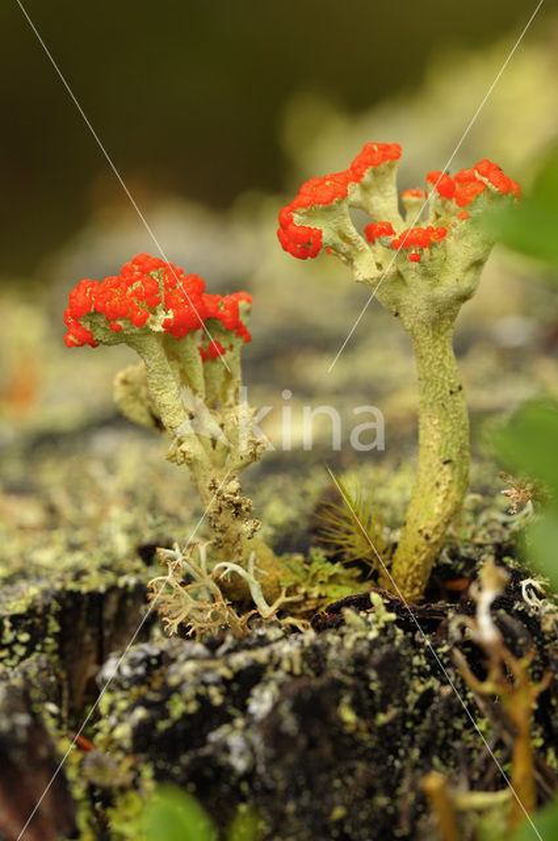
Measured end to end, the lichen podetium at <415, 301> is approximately 20 millimeters.
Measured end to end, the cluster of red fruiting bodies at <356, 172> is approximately 10 millimeters.
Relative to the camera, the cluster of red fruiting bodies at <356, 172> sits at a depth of 41 millimeters.
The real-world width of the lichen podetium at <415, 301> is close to 9 millimeters.
